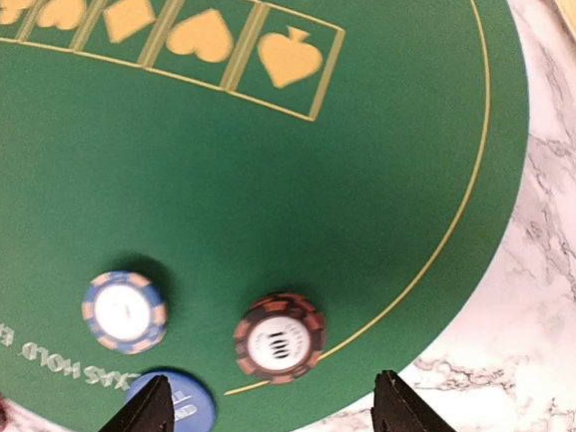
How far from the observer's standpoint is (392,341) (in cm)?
17.0

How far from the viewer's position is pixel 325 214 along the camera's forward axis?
6.44 inches

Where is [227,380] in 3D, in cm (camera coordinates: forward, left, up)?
(16.2, 3.1, -8.5)

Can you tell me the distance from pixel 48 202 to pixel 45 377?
0.104m

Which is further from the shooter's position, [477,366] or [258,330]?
[477,366]

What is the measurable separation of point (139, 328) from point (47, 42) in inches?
6.53

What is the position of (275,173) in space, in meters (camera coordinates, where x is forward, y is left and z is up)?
(0.161, 0.006, 0.020)

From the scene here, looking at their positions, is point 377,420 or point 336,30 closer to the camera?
point 377,420

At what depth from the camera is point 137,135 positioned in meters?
0.153

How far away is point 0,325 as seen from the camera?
0.147 m

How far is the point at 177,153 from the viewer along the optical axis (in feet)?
0.510

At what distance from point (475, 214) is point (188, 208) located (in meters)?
0.153

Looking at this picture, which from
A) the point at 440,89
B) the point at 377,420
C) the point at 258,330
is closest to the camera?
the point at 377,420

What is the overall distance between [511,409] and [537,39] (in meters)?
0.265

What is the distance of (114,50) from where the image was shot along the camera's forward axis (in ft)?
0.491

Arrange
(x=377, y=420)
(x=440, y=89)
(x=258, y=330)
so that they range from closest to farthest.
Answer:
(x=377, y=420) → (x=258, y=330) → (x=440, y=89)

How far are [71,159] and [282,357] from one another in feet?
0.467

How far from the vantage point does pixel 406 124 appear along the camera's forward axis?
0.167 m

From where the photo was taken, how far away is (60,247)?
0.493 feet

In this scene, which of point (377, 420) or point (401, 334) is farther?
point (401, 334)

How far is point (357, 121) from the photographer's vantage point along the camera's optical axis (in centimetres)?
16.4

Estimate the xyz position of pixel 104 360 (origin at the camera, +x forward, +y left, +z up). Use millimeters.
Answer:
(154, 97, -77)

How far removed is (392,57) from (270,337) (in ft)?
0.503
